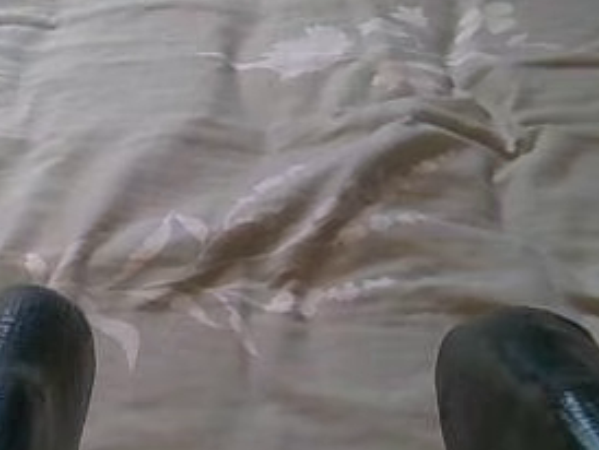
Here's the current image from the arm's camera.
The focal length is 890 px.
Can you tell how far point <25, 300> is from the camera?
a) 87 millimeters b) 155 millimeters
a
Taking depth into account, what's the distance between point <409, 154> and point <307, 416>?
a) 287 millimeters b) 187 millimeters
b
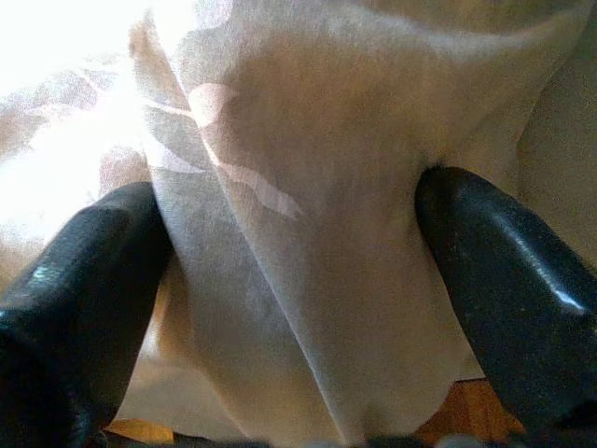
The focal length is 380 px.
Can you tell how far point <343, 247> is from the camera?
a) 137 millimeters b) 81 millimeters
b
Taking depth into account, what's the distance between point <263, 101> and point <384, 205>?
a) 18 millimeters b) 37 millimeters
b
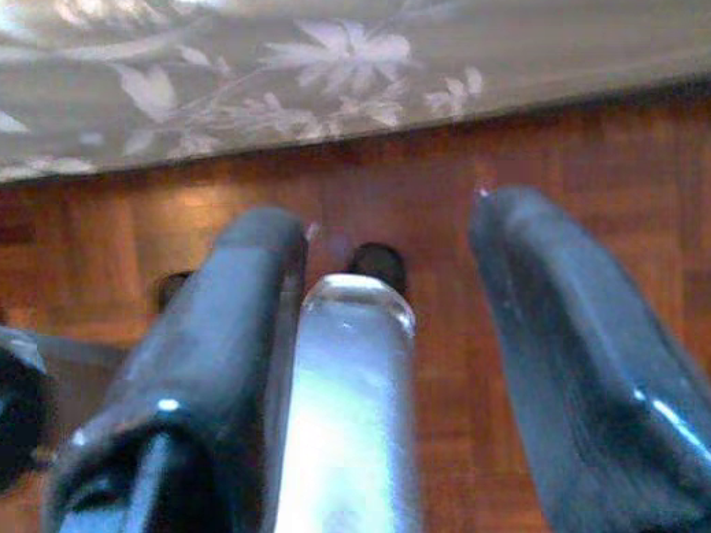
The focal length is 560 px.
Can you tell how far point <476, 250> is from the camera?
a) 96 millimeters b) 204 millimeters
a
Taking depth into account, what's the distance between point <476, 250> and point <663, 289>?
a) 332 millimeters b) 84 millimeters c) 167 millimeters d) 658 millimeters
d
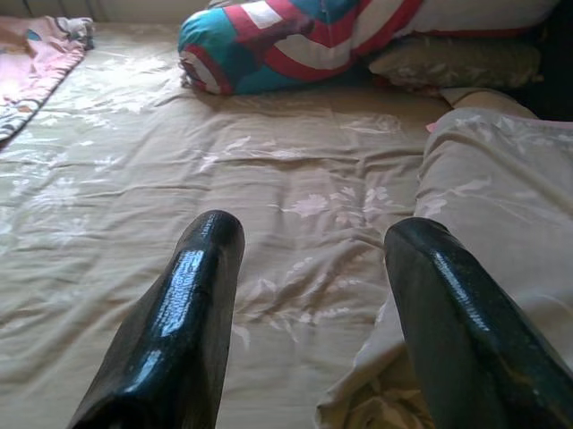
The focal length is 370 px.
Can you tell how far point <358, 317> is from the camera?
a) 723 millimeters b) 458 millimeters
b
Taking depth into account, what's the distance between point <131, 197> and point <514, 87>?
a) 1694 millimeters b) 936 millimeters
b
